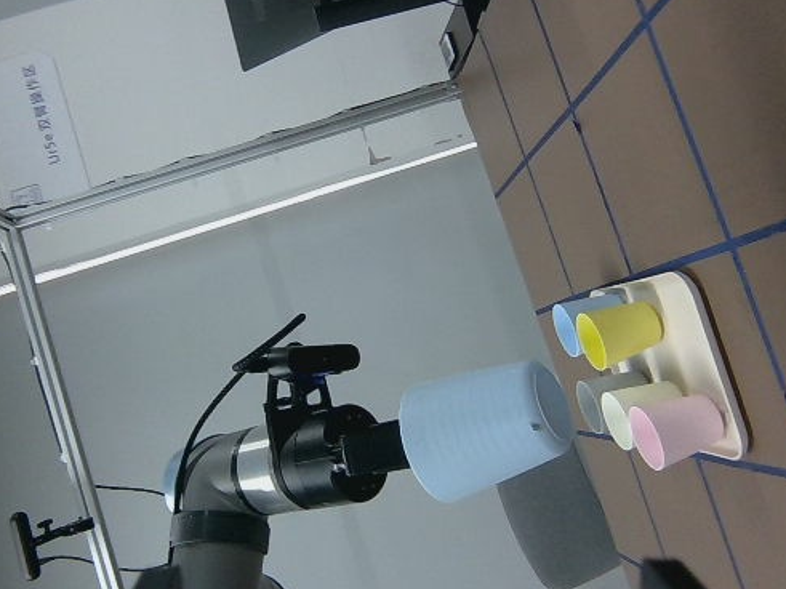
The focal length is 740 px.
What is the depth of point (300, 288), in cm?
257.0
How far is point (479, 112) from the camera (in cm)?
138.4
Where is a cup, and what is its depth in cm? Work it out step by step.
Position in the image: (674, 429)
Edges: (634, 441), (723, 419)
Size in the image = sqrt((723 - 634)^2 + (441 - 419)^2) = 92 px
True size ≈ 10.2 cm
Distance = focal length * true size / size in the image = 740 * 10.2 / 92 = 82.0 cm
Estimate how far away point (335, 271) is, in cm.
257.7
